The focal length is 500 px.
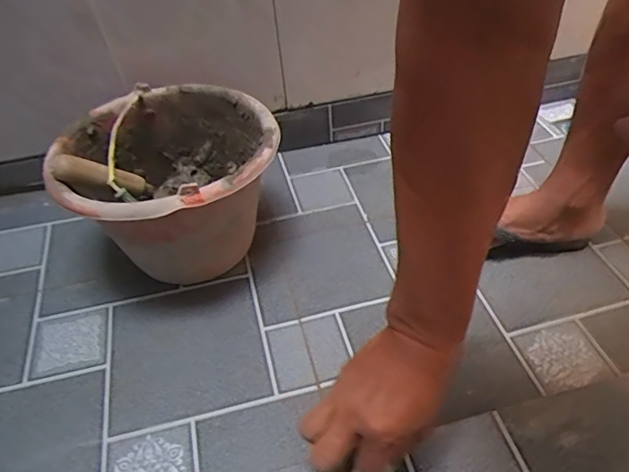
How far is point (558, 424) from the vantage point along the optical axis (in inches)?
18.90

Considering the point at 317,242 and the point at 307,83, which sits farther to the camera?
the point at 307,83

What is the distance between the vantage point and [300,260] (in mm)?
761

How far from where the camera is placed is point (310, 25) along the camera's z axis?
32.82 inches

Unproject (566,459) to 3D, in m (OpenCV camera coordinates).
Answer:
(0.230, 0.204, 0.457)

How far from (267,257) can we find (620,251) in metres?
0.521

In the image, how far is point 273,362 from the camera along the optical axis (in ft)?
2.082

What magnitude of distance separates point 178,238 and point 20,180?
1.422 feet

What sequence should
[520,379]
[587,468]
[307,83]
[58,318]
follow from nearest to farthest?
[587,468] < [520,379] < [58,318] < [307,83]

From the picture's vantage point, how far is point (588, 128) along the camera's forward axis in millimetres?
607

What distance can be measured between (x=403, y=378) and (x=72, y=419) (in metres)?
0.430

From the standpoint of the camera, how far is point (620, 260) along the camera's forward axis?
72.5cm

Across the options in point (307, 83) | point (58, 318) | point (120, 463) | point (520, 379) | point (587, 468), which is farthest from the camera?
point (307, 83)

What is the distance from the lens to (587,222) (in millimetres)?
701

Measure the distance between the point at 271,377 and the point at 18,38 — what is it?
59.6cm

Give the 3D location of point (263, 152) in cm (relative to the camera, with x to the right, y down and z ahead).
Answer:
(-6.4, -10.5, 62.6)

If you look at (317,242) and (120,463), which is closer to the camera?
(120,463)

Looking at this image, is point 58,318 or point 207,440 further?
point 58,318

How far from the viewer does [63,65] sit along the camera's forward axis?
0.866 meters

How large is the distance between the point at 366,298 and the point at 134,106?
42.5 cm

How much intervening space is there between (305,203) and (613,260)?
0.476 meters

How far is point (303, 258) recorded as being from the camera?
76.4 centimetres

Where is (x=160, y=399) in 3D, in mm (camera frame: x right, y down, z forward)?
(-186, 198, 606)
